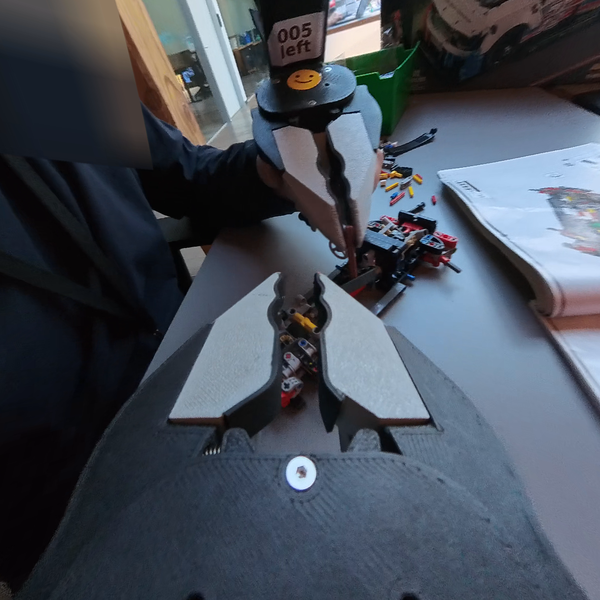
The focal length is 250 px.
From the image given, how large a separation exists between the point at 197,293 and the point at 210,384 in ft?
0.885

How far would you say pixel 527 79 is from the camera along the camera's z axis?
0.496m

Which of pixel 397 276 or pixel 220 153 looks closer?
pixel 397 276

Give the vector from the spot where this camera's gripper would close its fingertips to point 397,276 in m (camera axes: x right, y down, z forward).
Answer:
(0.099, -0.010, 0.102)

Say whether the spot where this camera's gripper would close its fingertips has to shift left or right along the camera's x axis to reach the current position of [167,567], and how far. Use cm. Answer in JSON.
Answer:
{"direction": "left", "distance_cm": 2.0}

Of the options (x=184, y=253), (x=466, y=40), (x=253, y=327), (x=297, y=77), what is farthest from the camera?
(x=184, y=253)

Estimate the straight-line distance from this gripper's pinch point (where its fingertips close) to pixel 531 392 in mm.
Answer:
177

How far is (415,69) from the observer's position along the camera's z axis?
591 mm

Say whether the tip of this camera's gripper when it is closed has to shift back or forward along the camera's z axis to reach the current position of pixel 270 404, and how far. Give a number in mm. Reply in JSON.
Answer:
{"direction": "back", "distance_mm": 81}

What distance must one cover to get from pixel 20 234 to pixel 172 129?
25.6 cm

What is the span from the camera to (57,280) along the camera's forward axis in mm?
216

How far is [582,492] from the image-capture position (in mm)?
136

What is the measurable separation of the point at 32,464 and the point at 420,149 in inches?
24.74

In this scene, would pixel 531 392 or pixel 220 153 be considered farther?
pixel 220 153

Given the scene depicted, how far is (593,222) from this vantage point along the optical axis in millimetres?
227

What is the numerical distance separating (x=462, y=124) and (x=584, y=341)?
1.505ft

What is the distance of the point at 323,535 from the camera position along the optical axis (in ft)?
0.137

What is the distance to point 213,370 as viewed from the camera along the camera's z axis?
0.076 metres

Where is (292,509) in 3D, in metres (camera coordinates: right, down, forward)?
(-0.001, 0.037, 0.045)

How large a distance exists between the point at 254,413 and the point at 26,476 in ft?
0.926

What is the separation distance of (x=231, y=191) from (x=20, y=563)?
460mm

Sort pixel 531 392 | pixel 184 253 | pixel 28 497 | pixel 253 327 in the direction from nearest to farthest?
pixel 253 327
pixel 531 392
pixel 28 497
pixel 184 253

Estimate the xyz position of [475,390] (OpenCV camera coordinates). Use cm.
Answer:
(12.5, 6.5, 17.9)

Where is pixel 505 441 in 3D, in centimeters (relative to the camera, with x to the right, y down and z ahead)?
(12.8, 8.9, 15.7)

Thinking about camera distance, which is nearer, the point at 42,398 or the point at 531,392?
the point at 531,392

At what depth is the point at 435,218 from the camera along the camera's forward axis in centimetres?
31.1

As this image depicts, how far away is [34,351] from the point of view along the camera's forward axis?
0.655ft
